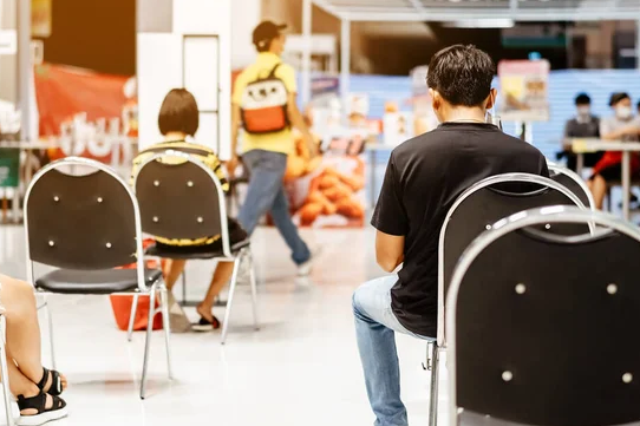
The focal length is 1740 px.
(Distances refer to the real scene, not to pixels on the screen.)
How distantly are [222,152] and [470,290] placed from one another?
7702 mm

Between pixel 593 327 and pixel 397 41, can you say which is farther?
pixel 397 41

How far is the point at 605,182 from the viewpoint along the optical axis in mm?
15886

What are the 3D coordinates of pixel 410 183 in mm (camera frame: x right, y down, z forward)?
(217, -71, 4180)

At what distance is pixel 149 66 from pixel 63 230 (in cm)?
452

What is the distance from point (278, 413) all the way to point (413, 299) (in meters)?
1.67

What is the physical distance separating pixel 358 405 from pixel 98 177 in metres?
1.20

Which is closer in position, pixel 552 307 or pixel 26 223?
pixel 552 307

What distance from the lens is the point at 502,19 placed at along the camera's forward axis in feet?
83.6

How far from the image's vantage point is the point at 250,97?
10247mm

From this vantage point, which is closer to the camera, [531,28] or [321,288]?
[321,288]

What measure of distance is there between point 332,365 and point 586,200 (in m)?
1.96

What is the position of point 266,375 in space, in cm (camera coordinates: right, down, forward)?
(-21, 64, 679)

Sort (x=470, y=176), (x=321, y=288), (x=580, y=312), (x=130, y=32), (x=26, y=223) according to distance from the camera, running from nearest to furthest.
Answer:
(x=580, y=312)
(x=470, y=176)
(x=26, y=223)
(x=321, y=288)
(x=130, y=32)

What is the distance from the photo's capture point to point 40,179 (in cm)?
604

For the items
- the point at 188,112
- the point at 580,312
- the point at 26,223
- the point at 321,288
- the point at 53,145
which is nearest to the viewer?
the point at 580,312

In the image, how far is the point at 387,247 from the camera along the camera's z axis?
426 centimetres

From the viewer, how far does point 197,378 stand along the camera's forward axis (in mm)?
6723

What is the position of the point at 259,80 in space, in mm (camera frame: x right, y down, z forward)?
(-357, -777, 10200)

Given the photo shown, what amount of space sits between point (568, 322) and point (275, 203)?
7898 mm

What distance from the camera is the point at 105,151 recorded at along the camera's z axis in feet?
60.6

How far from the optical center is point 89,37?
858 inches

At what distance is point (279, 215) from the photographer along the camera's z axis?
1075 centimetres
